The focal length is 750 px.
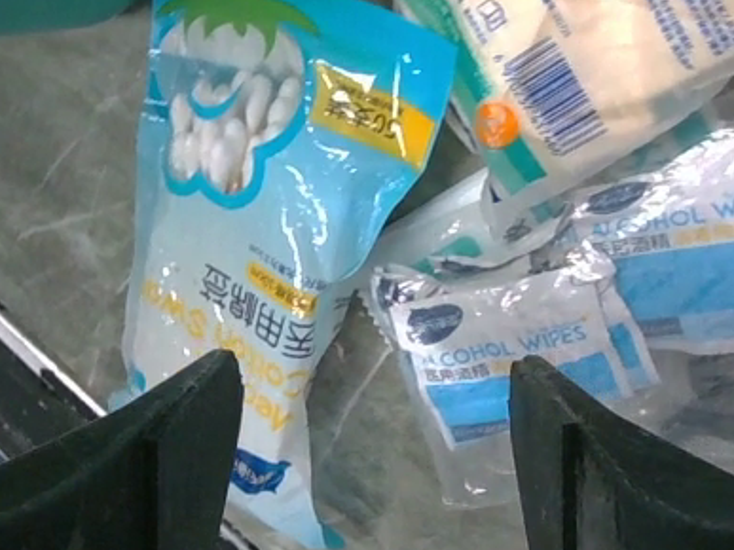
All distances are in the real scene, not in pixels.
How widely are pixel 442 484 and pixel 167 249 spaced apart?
0.342 ft

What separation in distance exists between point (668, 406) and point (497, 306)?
52 millimetres

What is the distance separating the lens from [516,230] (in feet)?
0.563

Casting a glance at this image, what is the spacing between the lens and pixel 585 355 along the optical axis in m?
0.170

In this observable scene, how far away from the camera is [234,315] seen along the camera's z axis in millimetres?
197

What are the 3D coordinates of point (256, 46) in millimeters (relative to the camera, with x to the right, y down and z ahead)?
(-27, -56, 185)

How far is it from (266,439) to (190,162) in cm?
7.7

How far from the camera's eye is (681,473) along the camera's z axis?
8.1 centimetres

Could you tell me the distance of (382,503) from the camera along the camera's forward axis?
237 millimetres

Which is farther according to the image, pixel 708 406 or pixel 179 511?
pixel 708 406

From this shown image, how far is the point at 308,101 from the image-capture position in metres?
0.177

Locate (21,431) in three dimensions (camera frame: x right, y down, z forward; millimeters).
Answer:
(-134, 61, 296)

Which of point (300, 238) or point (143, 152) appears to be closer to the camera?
point (300, 238)

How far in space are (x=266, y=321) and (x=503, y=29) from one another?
0.092m

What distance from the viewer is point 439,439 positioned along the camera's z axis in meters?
0.198

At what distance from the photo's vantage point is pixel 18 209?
0.257 m
